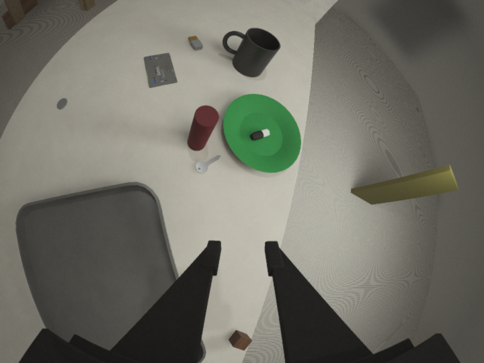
pointing at the mug: required horizontal and vertical move
[cm] Answer in JSON. Use signs: + is right and up. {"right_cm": 1.3, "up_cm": 20.9}
What horizontal-and-vertical displacement aligns the gripper with the cube (cm)? Answer in JSON. Positive means right and up. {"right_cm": -0.4, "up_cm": -24.8}
The gripper should point straight at the plate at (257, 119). How far must it move in each in-plane direction (cm)? Answer in JSON. Use signs: + is right and up. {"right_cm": 2.6, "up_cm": 7.9}
Still short of the spot at (156, 248) after the jaws advance 22 cm straight ahead? Answer in JSON. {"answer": false}
For a straight-on approach to the plug at (259, 134), what lateral and vertical repositioning does the gripper need first (cm)? Answer in JSON. Count right and up as positive. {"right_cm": 2.8, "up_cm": 5.1}
the move, not forward, that aims the claw at the tray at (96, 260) (cm)? Answer in JSON. Count right and up as positive. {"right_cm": -21.4, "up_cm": -10.4}
